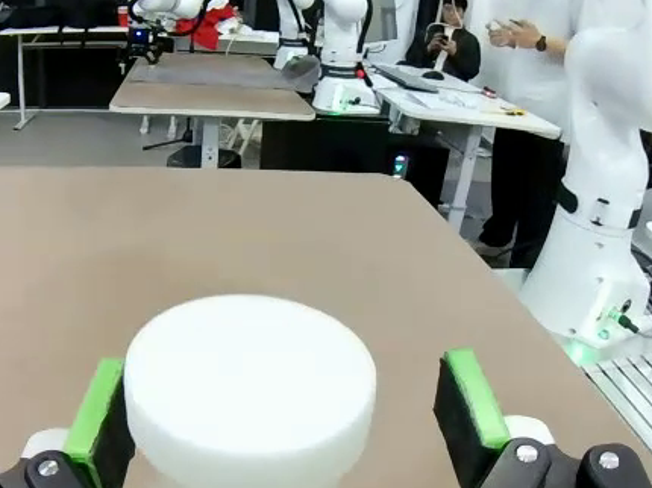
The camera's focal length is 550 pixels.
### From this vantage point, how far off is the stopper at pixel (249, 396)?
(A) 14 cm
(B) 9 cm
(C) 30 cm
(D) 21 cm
B

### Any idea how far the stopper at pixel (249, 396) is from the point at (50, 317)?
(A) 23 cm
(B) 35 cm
B

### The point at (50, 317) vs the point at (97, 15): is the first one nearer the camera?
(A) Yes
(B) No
A

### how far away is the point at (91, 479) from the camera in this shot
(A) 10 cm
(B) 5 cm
A

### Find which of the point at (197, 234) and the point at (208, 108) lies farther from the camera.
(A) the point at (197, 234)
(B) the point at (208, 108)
B

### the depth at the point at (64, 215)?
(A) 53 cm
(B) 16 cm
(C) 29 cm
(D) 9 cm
A

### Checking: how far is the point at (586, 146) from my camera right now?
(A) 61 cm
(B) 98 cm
A

